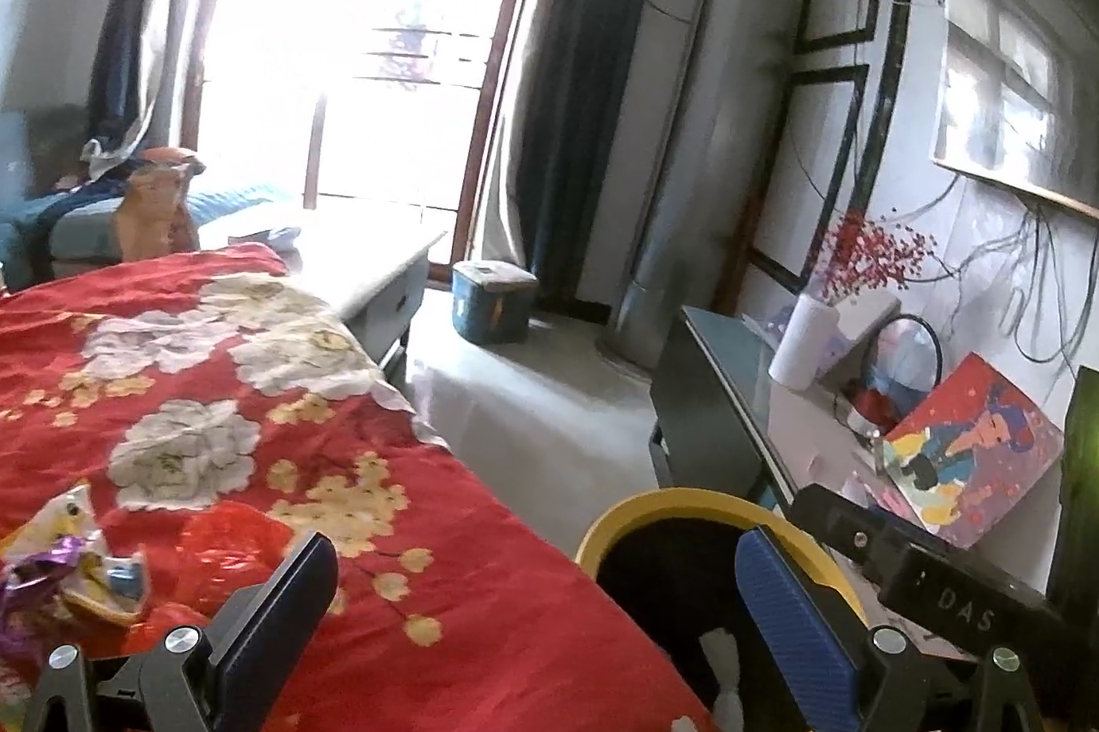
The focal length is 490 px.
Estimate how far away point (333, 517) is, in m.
0.251
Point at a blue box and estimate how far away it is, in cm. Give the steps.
Position in the image: (492, 295)
Opposite edges: (453, 303), (532, 303)
Size in the image = 532 - 453 = 79 px
Real size: about 29.2 cm
Depth = focal length * real size / size in the image = 490 * 29.2 / 79 = 181.1 cm
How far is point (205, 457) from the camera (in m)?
0.254
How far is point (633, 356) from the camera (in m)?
1.852
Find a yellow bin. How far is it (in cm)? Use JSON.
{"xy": [674, 504], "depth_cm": 42.2}
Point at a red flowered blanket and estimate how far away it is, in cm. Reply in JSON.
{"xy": [475, 715], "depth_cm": 17.2}
